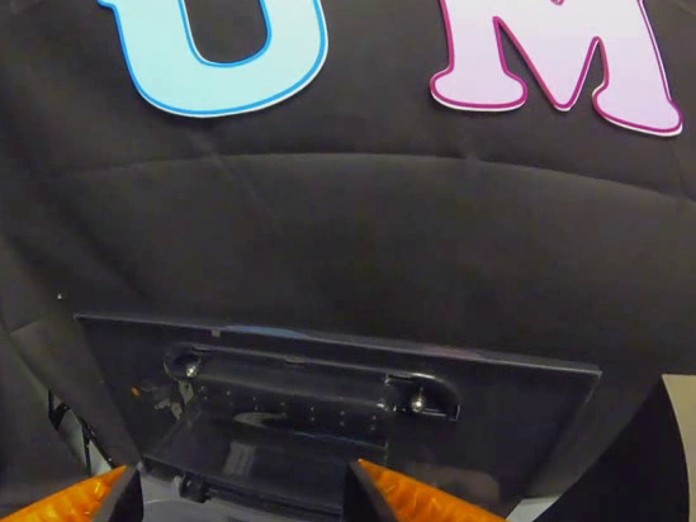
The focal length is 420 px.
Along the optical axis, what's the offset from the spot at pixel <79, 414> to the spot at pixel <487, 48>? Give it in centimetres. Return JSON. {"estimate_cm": -41}
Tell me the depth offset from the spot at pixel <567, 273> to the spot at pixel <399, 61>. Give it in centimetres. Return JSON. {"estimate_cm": -8}
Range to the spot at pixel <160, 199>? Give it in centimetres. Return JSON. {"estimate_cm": 56}
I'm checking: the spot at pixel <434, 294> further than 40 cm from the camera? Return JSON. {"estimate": true}
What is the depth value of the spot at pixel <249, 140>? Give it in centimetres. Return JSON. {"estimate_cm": 50}
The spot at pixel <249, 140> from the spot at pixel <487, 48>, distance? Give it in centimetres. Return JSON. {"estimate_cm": 33}
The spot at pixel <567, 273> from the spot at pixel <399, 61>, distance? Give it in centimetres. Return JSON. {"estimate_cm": 37}
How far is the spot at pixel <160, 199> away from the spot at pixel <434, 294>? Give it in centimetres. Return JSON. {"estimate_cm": 42}
